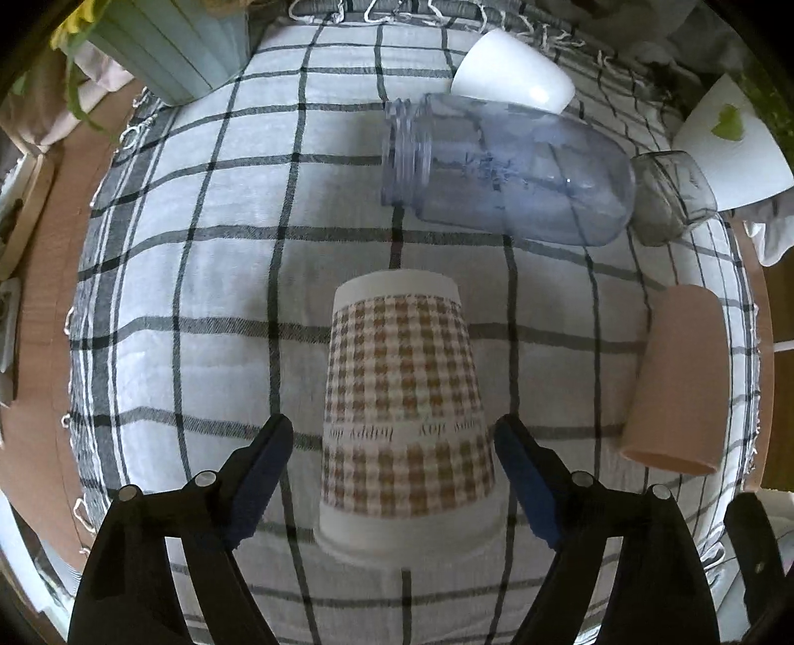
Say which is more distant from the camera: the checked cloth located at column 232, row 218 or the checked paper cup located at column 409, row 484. checked cloth
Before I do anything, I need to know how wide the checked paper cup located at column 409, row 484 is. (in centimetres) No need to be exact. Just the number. 5
